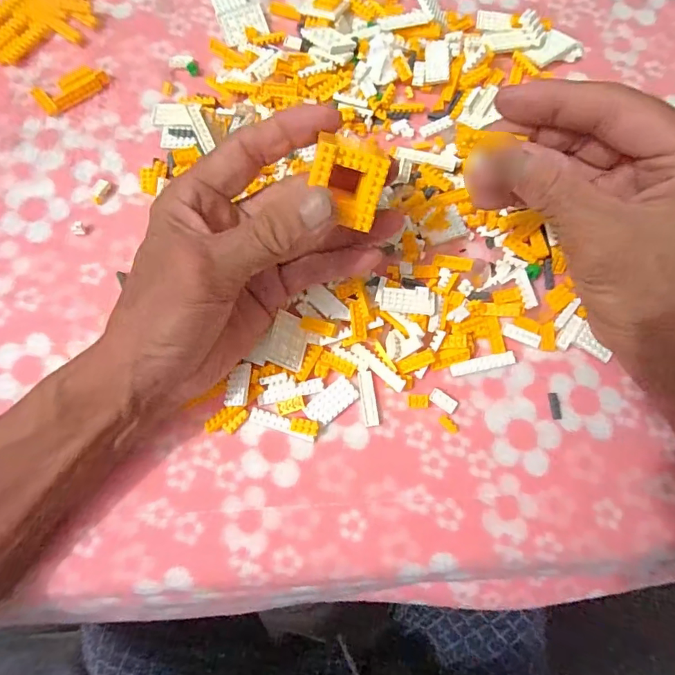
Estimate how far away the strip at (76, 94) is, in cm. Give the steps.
Opposite edges: (38, 104), (107, 73)
Real size ≈ 5.2 cm
Size in the image = √((107 − 38)² + (104 − 73)²) = 76 px
Focal length ≈ 460 px
Distance = focal length × real size ÷ size in the image = 460 × 5.2 ÷ 76 = 31.5 cm
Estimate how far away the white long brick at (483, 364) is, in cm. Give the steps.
Opposite edges: (449, 371), (515, 357)
Real size ≈ 4.1 cm
Size in the image = √((515 − 449)² + (371 − 357)²) = 67 px
Distance = focal length × real size ÷ size in the image = 460 × 4.1 ÷ 67 = 28.1 cm
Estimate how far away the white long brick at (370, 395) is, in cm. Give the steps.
Opposite edges: (363, 369), (373, 427)
Real size ≈ 3.5 cm
Size in the image = √((373 − 363)² + (427 − 369)²) = 59 px
Distance = focal length × real size ÷ size in the image = 460 × 3.5 ÷ 59 = 27.3 cm
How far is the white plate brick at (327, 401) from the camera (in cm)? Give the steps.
Opposite edges: (309, 419), (352, 384)
Real size ≈ 3.2 cm
Size in the image = √((352 − 309)² + (419 − 384)²) = 55 px
Distance = focal length × real size ÷ size in the image = 460 × 3.2 ÷ 55 = 26.8 cm
